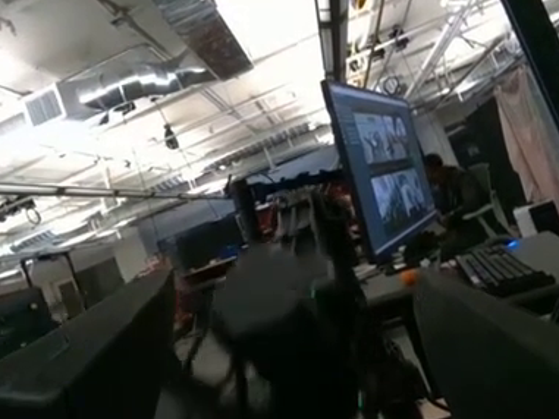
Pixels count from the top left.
What depth would a depth sensor at the camera report for the spot at <156, 223>? Roughly is fine.
5215 mm
Which has the larger depth value, the spot at <166, 75> or the spot at <506, 352>?
the spot at <166, 75>
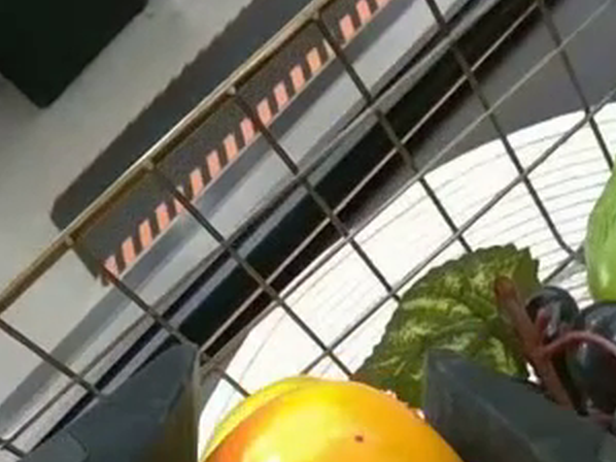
What depth would a depth sensor at the camera report for the spot at <52, 223>? Roughly is fine.
1885 mm
Which has the larger depth value, the spot at <7, 343> or the spot at <227, 382>?
the spot at <7, 343>
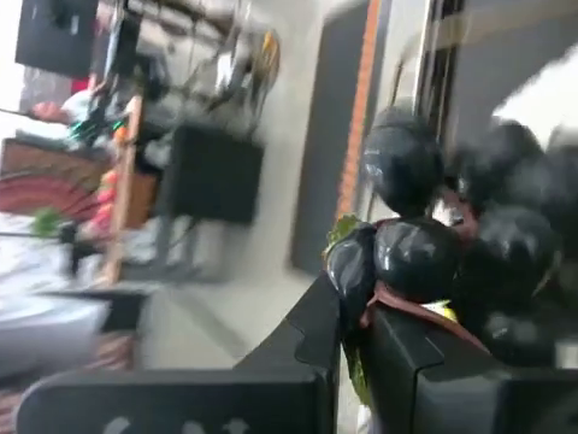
What depth would a depth sensor at the camera report for the spot at <27, 138>? Roughly is fine.
3329 mm
Which has the larger depth value, the spot at <47, 368> or the spot at <258, 93>?
the spot at <47, 368>
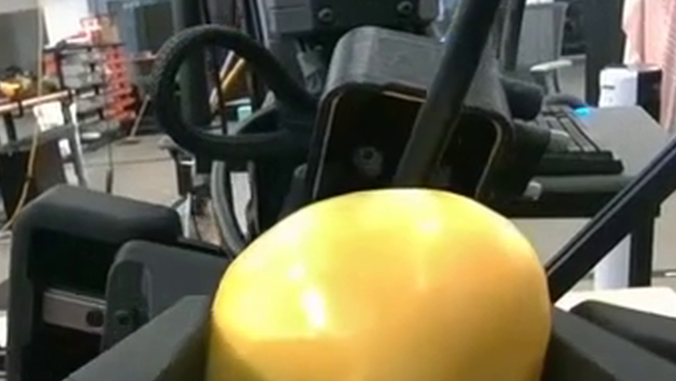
What depth would a depth sensor at the camera report for the spot at <537, 342>? Roughly is fine.
90 mm
Which has the larger depth value, the spot at <0, 128> or the spot at <401, 62>?
the spot at <0, 128>
